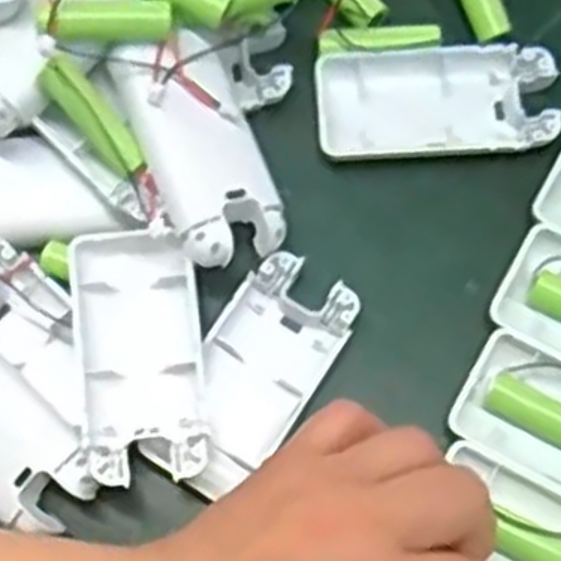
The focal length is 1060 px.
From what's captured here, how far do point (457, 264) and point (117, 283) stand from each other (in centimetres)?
13.4

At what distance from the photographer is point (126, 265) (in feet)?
1.306

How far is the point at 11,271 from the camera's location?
0.410 meters

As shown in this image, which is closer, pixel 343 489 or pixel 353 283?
pixel 343 489

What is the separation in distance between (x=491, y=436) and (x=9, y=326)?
191 millimetres

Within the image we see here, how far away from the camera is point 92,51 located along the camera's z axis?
407 millimetres

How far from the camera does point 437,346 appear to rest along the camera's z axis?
411mm

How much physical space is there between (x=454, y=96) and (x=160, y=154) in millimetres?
128

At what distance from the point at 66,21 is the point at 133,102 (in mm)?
37

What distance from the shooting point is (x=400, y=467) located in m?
0.334

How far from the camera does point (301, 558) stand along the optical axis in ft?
1.042

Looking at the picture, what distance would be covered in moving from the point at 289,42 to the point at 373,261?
97mm

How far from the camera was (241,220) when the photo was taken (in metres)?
0.401

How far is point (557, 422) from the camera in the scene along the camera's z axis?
39.1 centimetres

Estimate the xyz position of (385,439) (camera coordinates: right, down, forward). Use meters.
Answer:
(0.034, 0.052, 0.341)

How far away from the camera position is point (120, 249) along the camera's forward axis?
0.396 metres

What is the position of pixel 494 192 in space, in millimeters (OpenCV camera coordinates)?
(85, -34, 425)

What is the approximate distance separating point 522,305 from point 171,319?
0.134 metres

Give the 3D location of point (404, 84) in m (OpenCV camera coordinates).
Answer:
(0.050, -0.079, 0.440)
